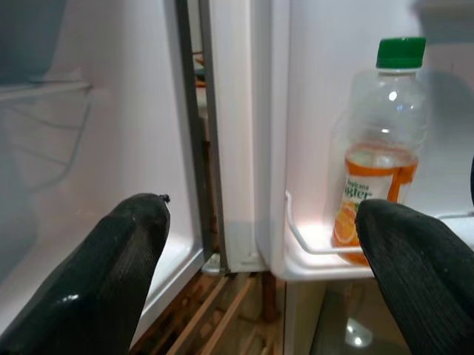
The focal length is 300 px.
Give me the width of the green cap located at (398,53), please. 1.9 centimetres
So how far away from us is the green cap located at (398,53) in this picture? 20.2 centimetres
For the log: distance between the green cap located at (398,53) and the bottle located at (387,125)? 5.1 centimetres
What is the depth value of the bottle located at (387,125)? 22.6 centimetres
